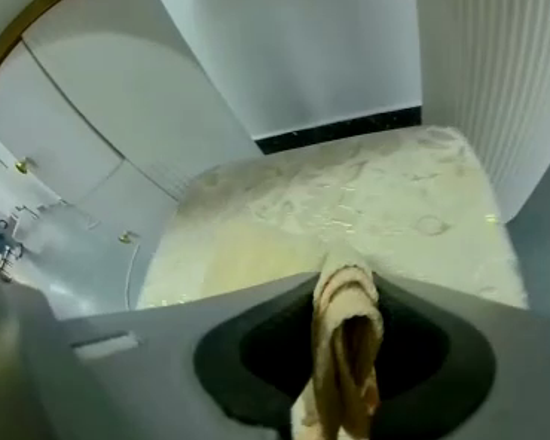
| the yellow cushioned seat seen at x=361, y=201 camera depth | 159 millimetres |
| further back: the spot at x=363, y=226 or the spot at x=351, y=122 | the spot at x=351, y=122 |
| distance camera to the spot at x=454, y=69 | 171 millimetres |
